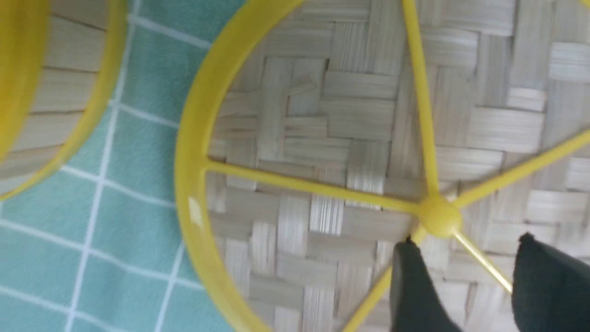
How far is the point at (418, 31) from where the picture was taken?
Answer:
Looks like 17.3 cm.
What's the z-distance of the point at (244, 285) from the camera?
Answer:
The camera is 20.8 cm from the point at (244, 285).
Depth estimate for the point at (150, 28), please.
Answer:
19.7 cm from the camera.
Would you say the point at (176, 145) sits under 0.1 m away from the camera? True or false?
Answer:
False.
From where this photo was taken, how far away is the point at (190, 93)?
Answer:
18.9 cm, roughly.
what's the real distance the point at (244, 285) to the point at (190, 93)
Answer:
About 9.7 cm apart.
